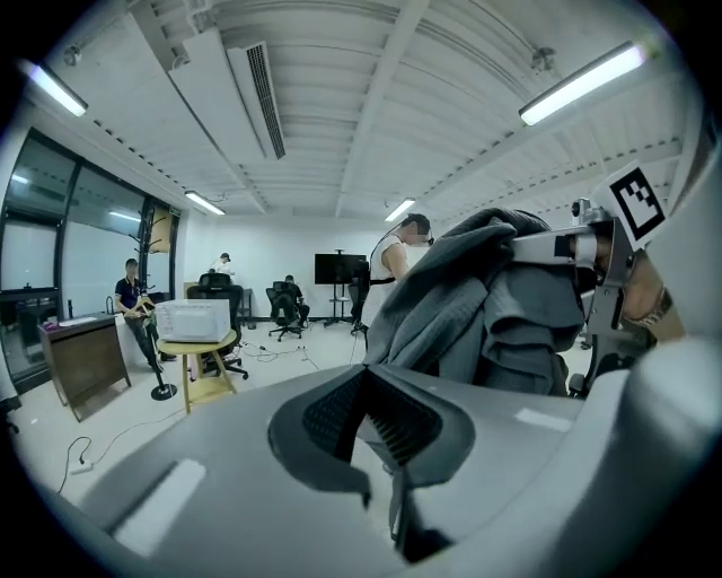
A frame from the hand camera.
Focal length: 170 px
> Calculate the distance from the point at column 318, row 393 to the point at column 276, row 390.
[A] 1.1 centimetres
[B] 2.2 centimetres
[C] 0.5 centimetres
[B]
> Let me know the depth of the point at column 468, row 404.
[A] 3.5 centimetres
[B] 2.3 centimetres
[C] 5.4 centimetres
[C]
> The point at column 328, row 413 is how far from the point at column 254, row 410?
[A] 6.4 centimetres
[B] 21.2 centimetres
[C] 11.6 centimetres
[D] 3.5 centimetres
[D]
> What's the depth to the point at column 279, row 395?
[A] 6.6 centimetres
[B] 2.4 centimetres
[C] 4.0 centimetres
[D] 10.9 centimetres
[A]
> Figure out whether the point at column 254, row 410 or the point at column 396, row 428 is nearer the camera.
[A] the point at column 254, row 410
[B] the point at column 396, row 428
[A]
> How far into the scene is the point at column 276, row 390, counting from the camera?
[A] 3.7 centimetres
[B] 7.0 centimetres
[B]
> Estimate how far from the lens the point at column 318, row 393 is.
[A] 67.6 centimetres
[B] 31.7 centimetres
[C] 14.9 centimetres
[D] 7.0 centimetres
[D]
